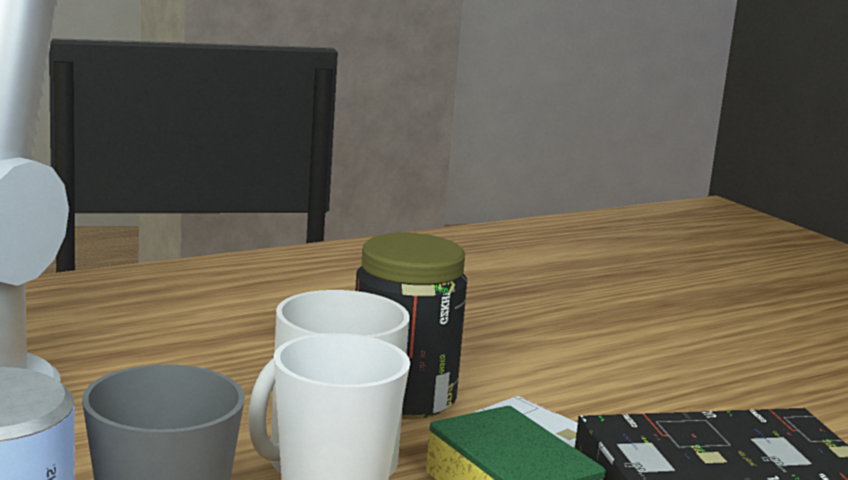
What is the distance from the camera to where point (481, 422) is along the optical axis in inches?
30.33

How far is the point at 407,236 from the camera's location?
33.98 inches

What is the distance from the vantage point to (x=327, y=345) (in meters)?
0.691

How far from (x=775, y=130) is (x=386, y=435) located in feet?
2.816

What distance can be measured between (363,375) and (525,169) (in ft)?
11.151

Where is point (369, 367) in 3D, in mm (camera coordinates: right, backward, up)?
(-29, -692, -69)

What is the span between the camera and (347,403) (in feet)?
2.073

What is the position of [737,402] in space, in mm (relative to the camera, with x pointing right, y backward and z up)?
(224, -912, -116)

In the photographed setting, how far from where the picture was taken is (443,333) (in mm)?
828

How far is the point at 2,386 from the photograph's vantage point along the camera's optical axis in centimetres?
59.4

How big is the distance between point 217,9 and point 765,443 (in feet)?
7.405

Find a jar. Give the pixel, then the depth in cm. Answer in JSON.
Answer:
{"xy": [430, 306], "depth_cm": 81.7}

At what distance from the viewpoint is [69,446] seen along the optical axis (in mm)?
587

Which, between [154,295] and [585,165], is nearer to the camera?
[154,295]

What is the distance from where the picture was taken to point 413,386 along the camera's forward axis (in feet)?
2.729

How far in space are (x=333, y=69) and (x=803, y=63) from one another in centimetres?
80.9

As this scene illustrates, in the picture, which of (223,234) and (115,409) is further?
(223,234)

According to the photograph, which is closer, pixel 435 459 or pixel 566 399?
pixel 435 459
